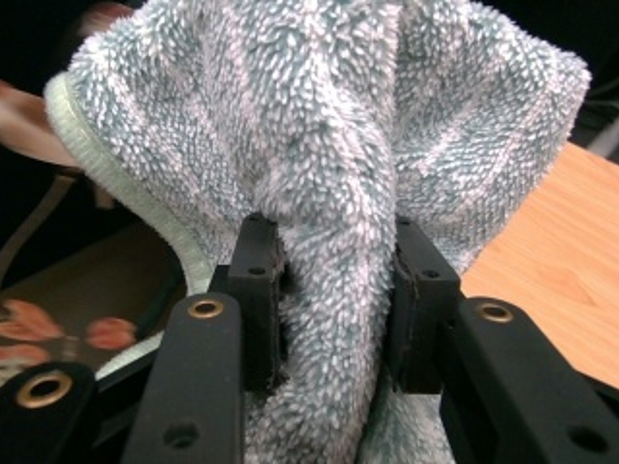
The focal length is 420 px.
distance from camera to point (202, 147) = 0.090 meters
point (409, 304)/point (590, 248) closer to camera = point (409, 304)
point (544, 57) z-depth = 0.090 meters
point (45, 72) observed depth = 0.098 meters
